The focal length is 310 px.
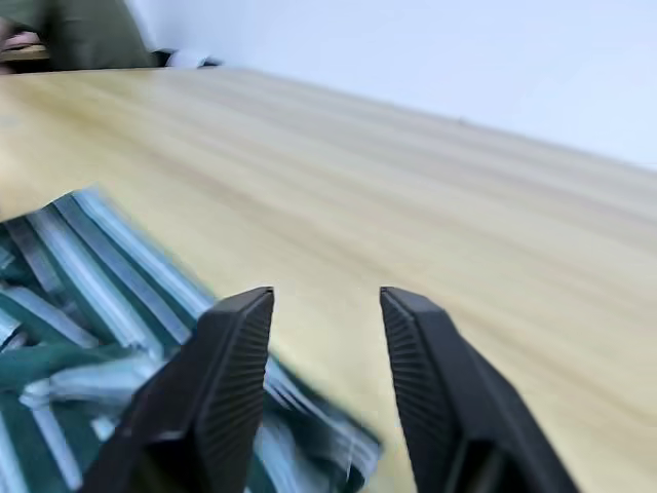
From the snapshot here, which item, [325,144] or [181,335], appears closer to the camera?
[181,335]

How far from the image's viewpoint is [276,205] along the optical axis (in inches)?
11.51

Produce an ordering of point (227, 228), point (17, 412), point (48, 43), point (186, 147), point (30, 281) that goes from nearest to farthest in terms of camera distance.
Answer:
point (17, 412)
point (30, 281)
point (227, 228)
point (186, 147)
point (48, 43)

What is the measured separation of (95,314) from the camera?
17.1 cm

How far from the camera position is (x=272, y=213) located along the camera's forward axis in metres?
0.28

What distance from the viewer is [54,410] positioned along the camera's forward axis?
0.423ft

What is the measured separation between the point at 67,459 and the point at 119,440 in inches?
3.96

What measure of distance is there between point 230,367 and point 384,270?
0.573ft

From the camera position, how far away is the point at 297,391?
0.479ft

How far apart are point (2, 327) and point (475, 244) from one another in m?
0.32

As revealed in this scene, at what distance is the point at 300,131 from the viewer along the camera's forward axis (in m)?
0.48

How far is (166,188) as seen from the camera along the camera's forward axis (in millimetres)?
300

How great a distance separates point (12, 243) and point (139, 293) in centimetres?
11.0

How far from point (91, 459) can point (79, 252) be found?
0.15 meters

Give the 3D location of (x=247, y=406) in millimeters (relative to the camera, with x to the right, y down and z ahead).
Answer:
(-19, 33, 74)

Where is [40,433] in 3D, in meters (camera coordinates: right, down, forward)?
(-0.114, 0.066, 0.121)

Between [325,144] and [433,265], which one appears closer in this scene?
[433,265]

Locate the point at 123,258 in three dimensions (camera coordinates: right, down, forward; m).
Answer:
(-0.137, -0.005, 0.209)

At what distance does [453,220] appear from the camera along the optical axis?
0.30 metres

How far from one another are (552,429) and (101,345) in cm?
22.1

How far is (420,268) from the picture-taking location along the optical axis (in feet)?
0.76

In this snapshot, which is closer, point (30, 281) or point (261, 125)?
point (30, 281)

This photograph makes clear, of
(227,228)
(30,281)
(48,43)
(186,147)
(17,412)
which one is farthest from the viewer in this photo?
(48,43)
